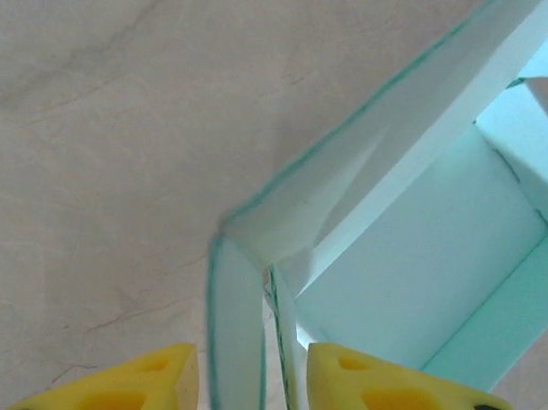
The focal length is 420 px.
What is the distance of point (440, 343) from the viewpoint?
24.3cm

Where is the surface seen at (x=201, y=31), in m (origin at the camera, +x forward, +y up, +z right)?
(0.201, 0.084, -0.035)

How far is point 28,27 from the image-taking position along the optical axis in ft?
0.57

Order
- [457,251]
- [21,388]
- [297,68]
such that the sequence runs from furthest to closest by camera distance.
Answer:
[457,251] > [297,68] > [21,388]

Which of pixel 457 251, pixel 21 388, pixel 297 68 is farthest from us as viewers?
pixel 457 251

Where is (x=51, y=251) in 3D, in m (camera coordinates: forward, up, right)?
(0.174, -0.020, -0.095)

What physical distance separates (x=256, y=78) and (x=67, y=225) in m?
0.11

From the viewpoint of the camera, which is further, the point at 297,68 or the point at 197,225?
the point at 297,68

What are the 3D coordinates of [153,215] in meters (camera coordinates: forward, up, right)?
(0.190, -0.005, -0.056)

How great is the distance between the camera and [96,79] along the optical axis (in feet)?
0.60

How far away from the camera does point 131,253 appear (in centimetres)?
18.6

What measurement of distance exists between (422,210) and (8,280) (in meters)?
0.21

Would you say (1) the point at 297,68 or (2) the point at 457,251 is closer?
(1) the point at 297,68

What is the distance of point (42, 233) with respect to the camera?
17.3 centimetres

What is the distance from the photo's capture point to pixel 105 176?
0.600ft

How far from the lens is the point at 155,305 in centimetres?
19.0

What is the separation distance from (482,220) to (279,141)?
13.4 centimetres

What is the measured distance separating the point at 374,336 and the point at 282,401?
0.06m

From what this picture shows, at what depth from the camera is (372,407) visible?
2.79 inches

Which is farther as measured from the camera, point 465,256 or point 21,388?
point 465,256

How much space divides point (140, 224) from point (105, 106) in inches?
2.19

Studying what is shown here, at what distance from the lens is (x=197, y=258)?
197 mm

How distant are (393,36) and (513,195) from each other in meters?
0.12
